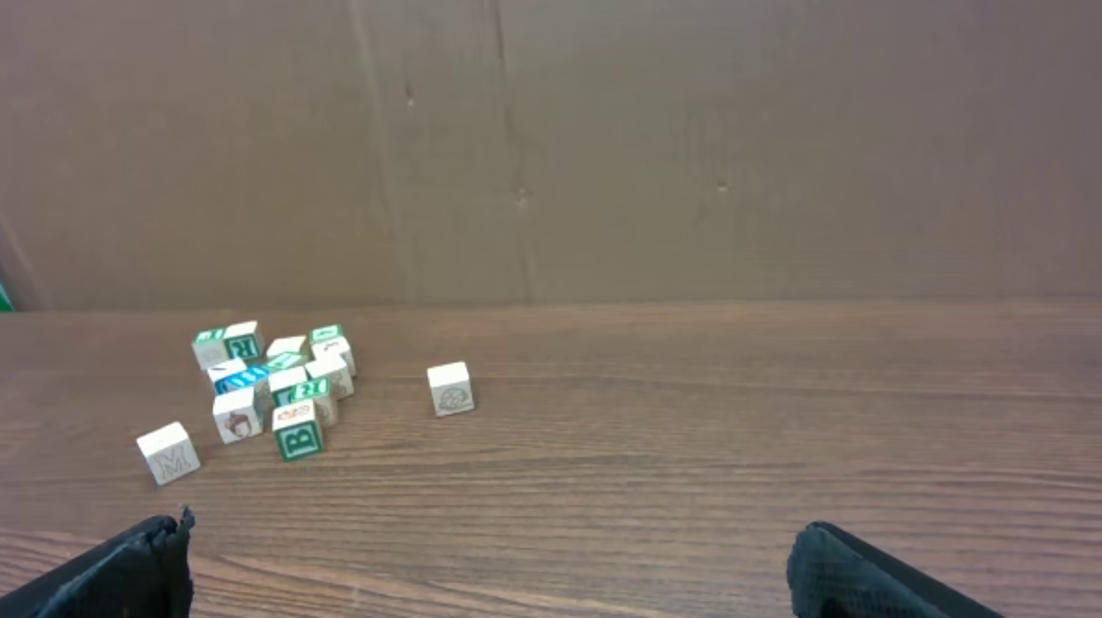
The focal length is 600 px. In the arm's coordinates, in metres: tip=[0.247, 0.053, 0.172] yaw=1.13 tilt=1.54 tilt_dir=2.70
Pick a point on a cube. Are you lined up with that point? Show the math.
Cube: at (165, 444)
Where the gripper would land if lowered straight down: below the picture
Offset right in the picture ≈ -0.267 m
Offset up in the picture ≈ 0.281 m
Picture right, in the arm's axes = (cos(yaw), sin(yaw)) = (cos(1.13), sin(1.13)) = (0.427, 0.904)
Picture up, in the arm's axes = (-sin(yaw), cos(yaw)) = (-0.904, 0.427)
Move = offset right × picture right + offset up × picture up = -0.267 × (0.427, 0.904) + 0.281 × (-0.904, 0.427) = (-0.368, -0.121) m
Target = tip + move = (0.247, 0.053) + (-0.368, -0.121) = (-0.121, -0.068) m
Length of the move = √((-0.368)² + (-0.121)²) = 0.387 m
Lined up (within 0.02 m)? 0.387 ≥ 0.02, so no
